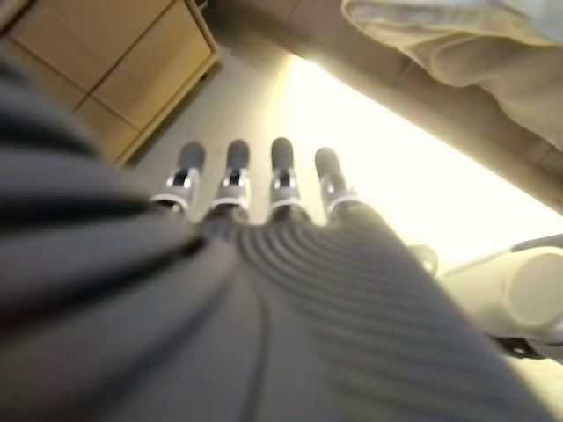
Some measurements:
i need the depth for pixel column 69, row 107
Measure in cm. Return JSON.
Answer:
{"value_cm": 40.1}
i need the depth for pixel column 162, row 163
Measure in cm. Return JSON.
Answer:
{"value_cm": 52.0}
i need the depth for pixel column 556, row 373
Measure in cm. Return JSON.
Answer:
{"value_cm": 33.1}
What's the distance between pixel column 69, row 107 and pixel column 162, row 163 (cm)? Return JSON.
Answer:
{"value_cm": 16.0}
